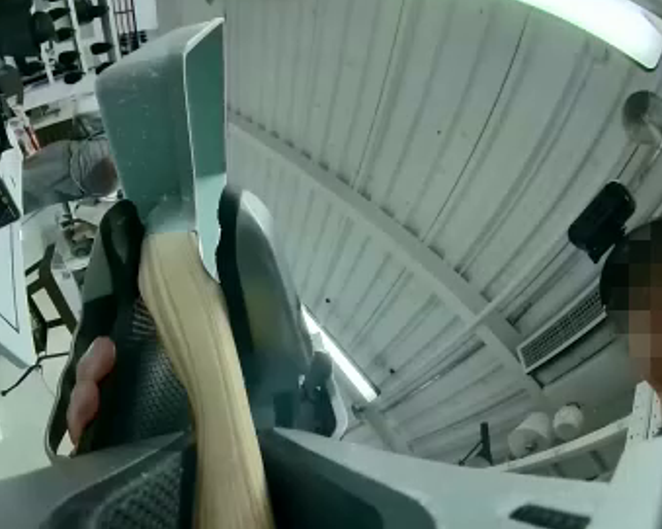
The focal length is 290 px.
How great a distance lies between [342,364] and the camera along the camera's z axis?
2843mm

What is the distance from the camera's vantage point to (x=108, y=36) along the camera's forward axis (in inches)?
84.03

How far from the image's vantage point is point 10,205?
24.4 centimetres

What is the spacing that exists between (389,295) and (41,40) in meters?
3.113

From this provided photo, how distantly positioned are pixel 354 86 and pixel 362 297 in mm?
1758

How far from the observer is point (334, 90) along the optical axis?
213.5 centimetres

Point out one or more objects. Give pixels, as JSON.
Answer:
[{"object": "handle", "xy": [223, 461]}]

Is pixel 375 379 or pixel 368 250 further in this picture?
pixel 375 379

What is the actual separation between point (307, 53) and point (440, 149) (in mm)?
1263

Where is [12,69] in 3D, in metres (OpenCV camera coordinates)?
(-2.628, -1.961, 1.387)

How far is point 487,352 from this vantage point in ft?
6.823

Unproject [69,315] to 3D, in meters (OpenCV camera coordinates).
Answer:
(-1.173, 0.224, 0.976)

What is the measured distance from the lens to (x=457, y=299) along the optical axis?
196.7cm

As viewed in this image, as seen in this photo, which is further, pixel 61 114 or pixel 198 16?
pixel 61 114

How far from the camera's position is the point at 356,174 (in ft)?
7.788

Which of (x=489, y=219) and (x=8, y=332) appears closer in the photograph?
(x=8, y=332)

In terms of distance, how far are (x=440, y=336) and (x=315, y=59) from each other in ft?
7.534

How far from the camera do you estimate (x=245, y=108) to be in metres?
2.974
